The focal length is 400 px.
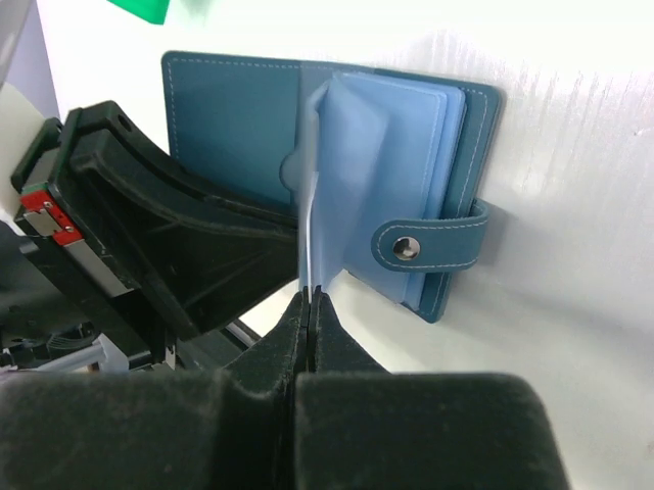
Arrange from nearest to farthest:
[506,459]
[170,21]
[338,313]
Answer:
[506,459] → [338,313] → [170,21]

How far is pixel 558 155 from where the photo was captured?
135 millimetres

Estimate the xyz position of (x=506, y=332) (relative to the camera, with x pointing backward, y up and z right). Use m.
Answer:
(-0.165, -0.035, 0.073)

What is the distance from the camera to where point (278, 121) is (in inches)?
7.14

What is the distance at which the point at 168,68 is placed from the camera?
0.16 meters

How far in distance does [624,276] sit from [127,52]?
1.331 ft

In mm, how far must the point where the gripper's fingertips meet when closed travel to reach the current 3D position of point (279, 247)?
49

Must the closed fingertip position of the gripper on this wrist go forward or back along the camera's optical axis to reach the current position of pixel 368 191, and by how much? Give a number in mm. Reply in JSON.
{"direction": "forward", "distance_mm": 20}

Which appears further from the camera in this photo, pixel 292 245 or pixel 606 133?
pixel 292 245

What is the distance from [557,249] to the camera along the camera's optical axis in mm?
143

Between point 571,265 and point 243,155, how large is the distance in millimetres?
143

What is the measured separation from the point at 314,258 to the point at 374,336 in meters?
0.07

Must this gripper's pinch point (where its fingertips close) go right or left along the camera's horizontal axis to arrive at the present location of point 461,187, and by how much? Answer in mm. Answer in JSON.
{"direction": "right", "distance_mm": 56}

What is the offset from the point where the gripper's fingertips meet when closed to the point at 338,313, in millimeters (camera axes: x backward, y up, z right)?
(-91, -20, 11)

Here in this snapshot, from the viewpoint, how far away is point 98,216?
0.445ft

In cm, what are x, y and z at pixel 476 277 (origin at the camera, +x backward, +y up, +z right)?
(-16.9, -1.3, 6.2)

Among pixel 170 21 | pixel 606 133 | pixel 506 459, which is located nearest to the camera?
pixel 506 459

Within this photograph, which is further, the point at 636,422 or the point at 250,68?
the point at 250,68

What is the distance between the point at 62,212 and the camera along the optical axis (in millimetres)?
122

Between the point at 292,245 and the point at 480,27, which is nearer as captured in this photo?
the point at 480,27

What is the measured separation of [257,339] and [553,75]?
0.27 m

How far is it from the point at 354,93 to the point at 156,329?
13.3 centimetres

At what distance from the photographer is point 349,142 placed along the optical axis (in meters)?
0.16

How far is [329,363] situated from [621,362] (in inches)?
4.58

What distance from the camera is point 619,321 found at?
13.4 centimetres

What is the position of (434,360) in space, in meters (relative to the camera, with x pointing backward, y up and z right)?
(-0.196, -0.056, 0.052)

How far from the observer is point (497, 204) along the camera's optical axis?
0.15 m
